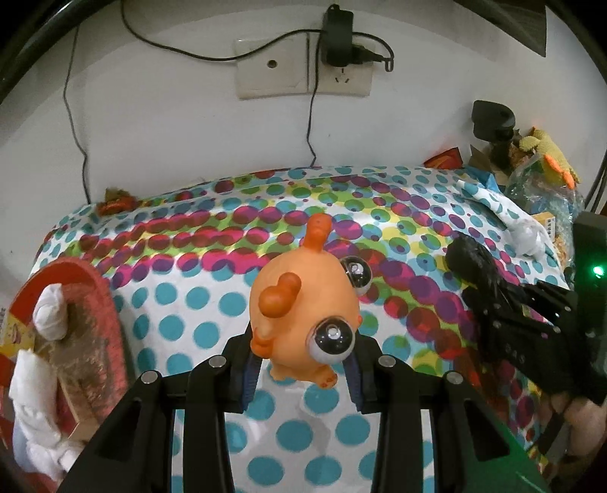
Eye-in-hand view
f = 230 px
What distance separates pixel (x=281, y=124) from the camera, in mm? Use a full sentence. Judging by eye, pixel (x=281, y=124) is 274mm from the camera.
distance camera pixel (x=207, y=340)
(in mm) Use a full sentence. The distance between the lens and pixel (x=207, y=340) is 170mm.
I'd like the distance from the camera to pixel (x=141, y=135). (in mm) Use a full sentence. From where the picture was taken, pixel (x=141, y=135) is about 229mm away.
